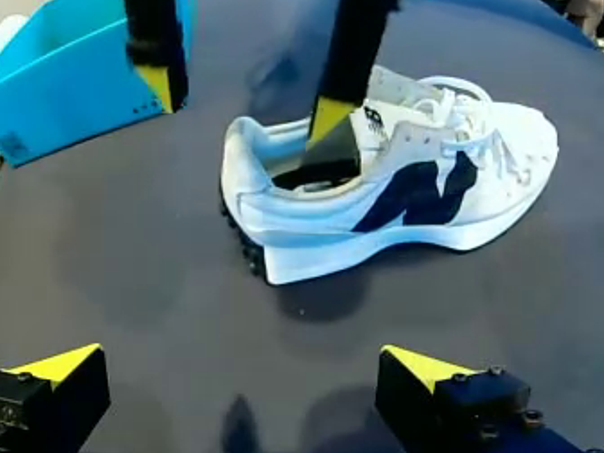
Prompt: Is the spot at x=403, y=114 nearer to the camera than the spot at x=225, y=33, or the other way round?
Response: The spot at x=403, y=114

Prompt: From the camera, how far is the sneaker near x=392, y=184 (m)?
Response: 0.236 metres

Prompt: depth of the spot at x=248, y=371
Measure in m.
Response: 0.259 metres

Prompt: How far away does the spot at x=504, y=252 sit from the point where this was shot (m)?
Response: 0.280 metres

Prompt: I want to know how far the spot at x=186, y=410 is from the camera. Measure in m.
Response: 0.245 metres

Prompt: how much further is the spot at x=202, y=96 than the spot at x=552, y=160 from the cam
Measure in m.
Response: 0.193 metres

